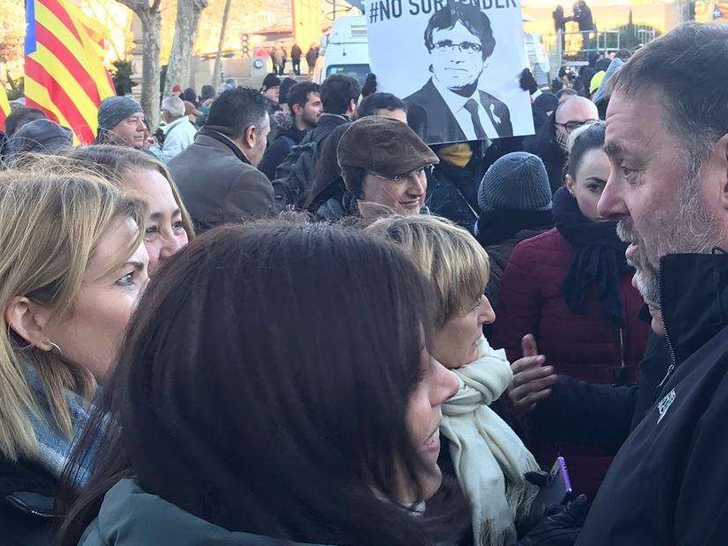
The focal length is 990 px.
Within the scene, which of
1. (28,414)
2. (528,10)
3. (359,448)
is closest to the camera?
(359,448)

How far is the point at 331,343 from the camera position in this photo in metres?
1.28

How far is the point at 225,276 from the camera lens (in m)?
1.34

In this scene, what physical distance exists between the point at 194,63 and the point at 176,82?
13.8 m

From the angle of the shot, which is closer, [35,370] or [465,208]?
[35,370]

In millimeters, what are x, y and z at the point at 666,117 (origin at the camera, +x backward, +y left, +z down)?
(-1833, -566, -291)

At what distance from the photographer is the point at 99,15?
45686mm

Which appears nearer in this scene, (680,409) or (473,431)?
(680,409)

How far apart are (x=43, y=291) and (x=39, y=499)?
501 mm

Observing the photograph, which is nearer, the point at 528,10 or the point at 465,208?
the point at 465,208

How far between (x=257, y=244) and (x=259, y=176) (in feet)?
11.6

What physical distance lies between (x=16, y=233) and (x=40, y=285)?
4.7 inches

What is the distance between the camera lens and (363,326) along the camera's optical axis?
4.25 feet

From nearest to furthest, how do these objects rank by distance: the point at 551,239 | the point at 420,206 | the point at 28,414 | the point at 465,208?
the point at 28,414 → the point at 551,239 → the point at 420,206 → the point at 465,208

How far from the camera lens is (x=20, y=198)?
2.15 m

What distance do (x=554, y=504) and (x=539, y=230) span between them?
1.98 metres

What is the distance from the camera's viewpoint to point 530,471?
2606mm

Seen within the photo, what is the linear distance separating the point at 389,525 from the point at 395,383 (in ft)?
0.59

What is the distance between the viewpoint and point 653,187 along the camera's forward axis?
1874mm

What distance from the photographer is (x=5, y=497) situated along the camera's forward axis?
176 centimetres

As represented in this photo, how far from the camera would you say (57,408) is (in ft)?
6.67

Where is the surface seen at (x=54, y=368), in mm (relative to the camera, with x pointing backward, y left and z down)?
(-2143, 653, 201)

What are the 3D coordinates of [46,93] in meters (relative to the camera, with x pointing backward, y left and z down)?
(-7.67, 2.40, -1.36)
